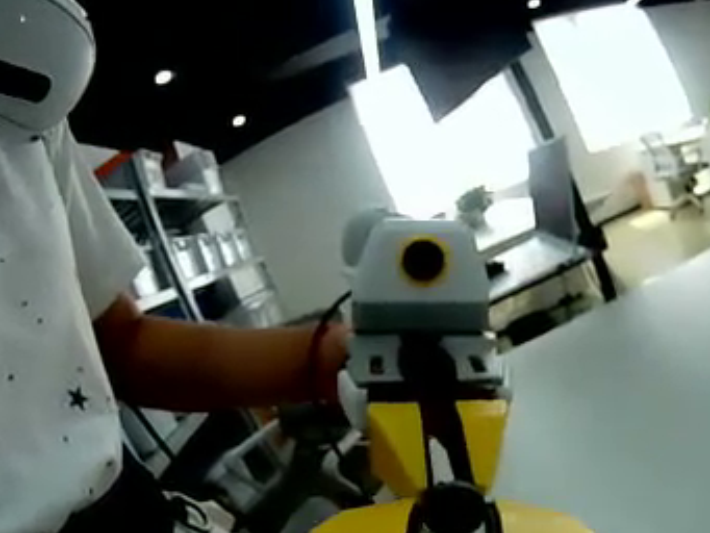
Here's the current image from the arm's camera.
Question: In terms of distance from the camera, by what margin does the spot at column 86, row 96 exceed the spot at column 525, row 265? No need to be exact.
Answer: 176 cm

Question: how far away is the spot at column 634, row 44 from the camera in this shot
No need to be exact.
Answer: 386 cm

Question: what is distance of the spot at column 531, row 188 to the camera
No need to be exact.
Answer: 109 cm

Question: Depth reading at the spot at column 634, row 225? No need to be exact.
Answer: 387 cm

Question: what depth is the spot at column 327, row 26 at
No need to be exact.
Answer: 339 cm

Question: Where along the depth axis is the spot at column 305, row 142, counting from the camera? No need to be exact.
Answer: 454 cm

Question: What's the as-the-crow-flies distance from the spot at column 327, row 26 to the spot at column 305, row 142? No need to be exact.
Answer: 140 cm

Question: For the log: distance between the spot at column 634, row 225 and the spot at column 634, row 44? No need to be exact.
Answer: 220 cm

